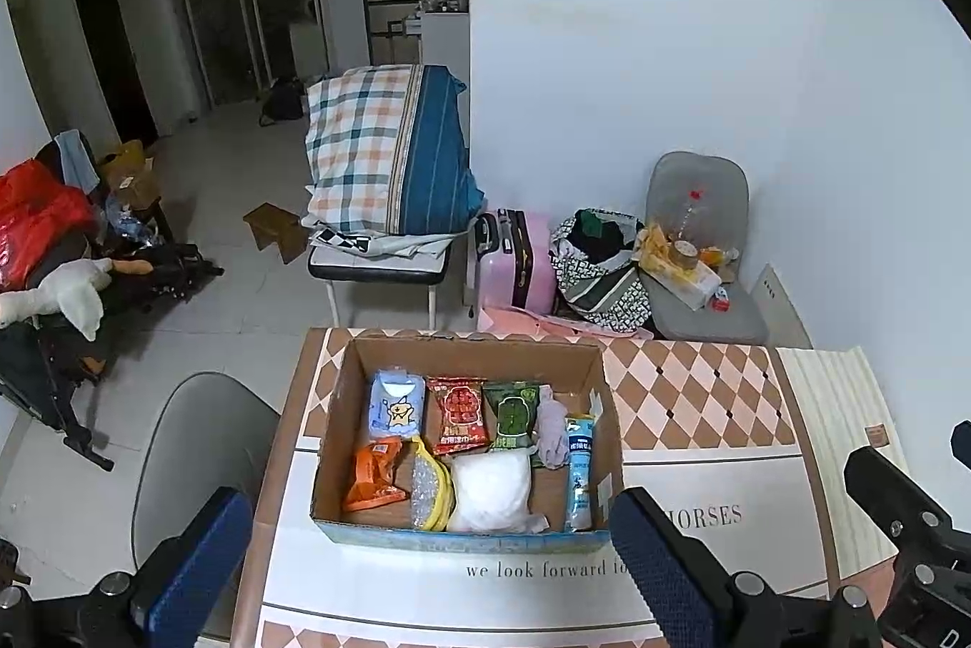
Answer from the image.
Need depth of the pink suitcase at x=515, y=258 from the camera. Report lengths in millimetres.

Looks like 1175 mm.

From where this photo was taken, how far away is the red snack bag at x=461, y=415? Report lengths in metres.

I'd say 0.574 m.

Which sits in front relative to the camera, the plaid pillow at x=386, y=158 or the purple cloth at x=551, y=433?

Pretty sure it's the purple cloth.

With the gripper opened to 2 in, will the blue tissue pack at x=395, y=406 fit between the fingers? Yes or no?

no

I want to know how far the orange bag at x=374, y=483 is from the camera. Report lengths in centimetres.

Its depth is about 50.5 cm.

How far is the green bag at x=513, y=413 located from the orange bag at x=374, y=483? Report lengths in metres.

Around 0.197 m, point to point.

